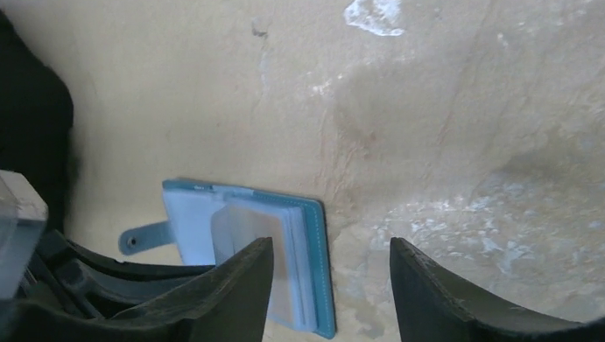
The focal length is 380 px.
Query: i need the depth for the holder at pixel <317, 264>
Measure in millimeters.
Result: Looks like 247 mm.
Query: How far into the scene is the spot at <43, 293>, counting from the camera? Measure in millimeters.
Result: Its depth is about 172 mm.
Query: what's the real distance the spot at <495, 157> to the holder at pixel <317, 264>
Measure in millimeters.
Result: Somewhere around 131 mm.
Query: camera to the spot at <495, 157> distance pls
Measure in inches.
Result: That's 6.5 in.
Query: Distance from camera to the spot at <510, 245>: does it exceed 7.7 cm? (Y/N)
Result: Y
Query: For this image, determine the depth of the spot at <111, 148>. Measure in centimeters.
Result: About 39.1 cm from the camera.
